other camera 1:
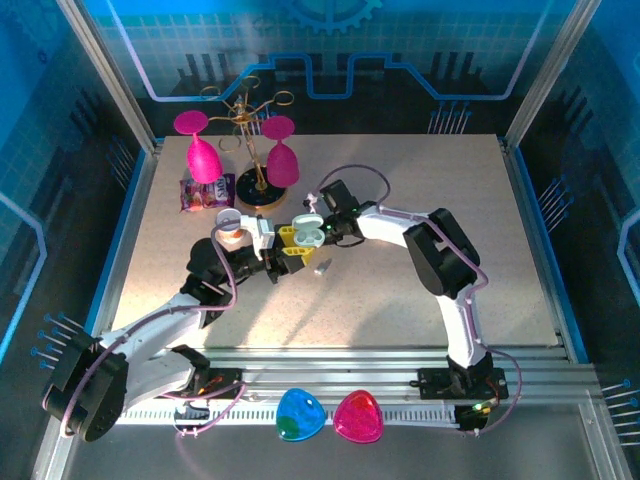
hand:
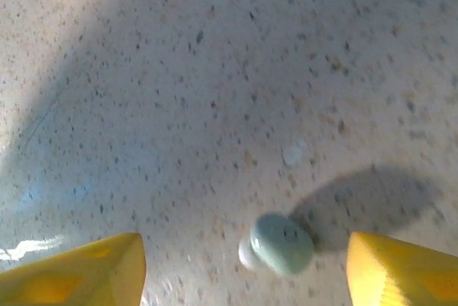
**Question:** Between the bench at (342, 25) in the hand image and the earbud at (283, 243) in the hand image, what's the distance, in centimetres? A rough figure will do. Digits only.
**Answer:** 7

